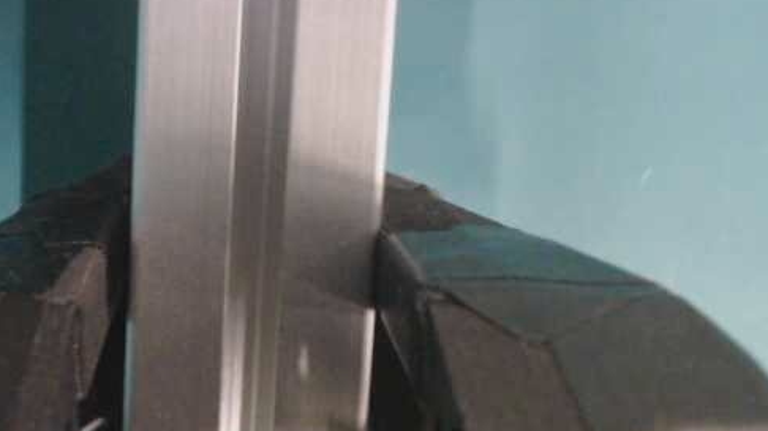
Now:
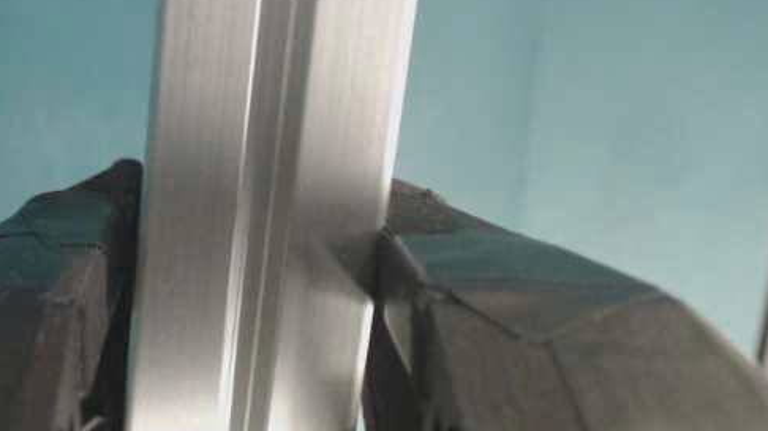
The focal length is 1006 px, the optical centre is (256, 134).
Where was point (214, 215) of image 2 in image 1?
moved
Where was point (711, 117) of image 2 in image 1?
out of view
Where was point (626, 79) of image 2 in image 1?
out of view
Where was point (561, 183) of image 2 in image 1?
out of view
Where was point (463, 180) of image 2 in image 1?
out of view
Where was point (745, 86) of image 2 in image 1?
out of view
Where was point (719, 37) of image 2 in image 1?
out of view
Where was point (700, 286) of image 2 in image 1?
out of view
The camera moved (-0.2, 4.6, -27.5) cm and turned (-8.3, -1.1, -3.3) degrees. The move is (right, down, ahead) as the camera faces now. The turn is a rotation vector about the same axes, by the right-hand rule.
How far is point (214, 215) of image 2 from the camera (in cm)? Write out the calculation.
Match in image 1: it moved, so can't triangulate
Depth by eye ≈ 12.2 cm
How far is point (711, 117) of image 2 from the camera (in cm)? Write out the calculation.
Match in image 1: out of view, so can't triangulate
Depth by eye ≈ 48.3 cm
